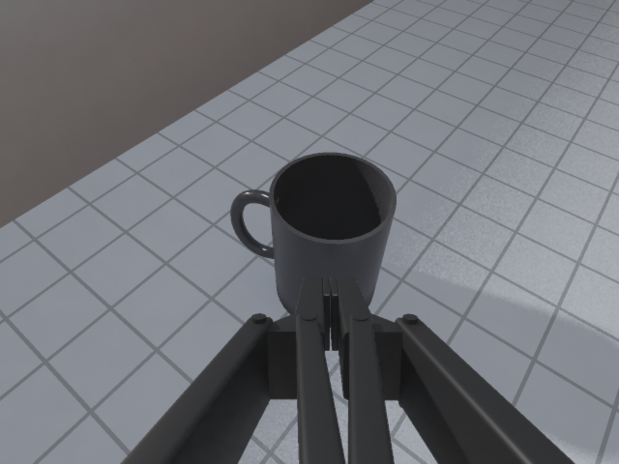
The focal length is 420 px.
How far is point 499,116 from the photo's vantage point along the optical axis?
522mm

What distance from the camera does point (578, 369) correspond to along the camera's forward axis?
1.049ft

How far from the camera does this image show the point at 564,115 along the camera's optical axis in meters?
0.526

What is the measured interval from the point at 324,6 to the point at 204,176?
78.7cm

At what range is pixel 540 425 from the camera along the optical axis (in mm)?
294

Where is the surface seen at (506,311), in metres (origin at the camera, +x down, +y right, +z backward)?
(0.066, 0.162, -0.350)

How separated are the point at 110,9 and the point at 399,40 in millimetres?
436

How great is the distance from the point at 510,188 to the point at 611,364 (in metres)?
0.189

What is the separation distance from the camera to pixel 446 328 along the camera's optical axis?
13.37 inches

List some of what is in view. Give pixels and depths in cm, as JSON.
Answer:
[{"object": "mug", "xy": [323, 212], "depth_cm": 35.2}]

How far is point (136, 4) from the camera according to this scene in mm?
657

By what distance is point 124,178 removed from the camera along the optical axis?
0.442 meters

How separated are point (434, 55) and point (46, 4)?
53.5cm

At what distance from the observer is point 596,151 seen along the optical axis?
19.02 inches

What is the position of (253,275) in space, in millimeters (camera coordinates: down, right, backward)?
(38, -49, -369)

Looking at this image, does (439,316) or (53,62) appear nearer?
(439,316)
